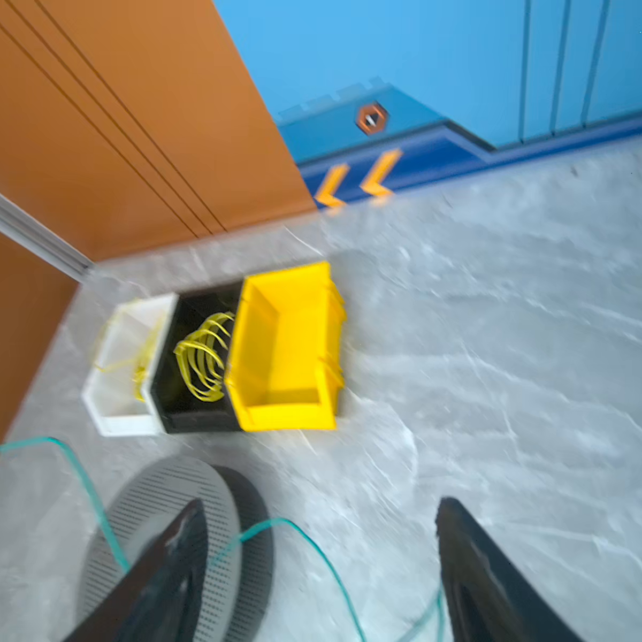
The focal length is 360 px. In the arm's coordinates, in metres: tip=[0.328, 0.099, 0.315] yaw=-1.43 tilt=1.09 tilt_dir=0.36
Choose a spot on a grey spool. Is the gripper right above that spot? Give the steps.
Grey spool: pixel (178, 480)
Where the gripper would land: (447, 548)
Offset right in the picture ≈ -0.263 m
Offset up in the picture ≈ 0.063 m
Picture right, in the arm's axes = (cos(yaw), sin(yaw)) = (cos(-1.43), sin(-1.43)) = (0.140, -0.990)
Picture up, in the arm's axes = (-sin(yaw), cos(yaw)) = (0.990, 0.140)
Move = offset right × picture right + offset up × picture up = -0.263 × (0.140, -0.990) + 0.063 × (0.990, 0.140) = (0.026, 0.269) m
Target = tip + move = (0.328, 0.099) + (0.026, 0.269) = (0.354, 0.368) m
Distance to move = √(0.026² + 0.269²) = 0.270 m
Lined up (within 0.02 m)? 0.270 ≥ 0.02, so no
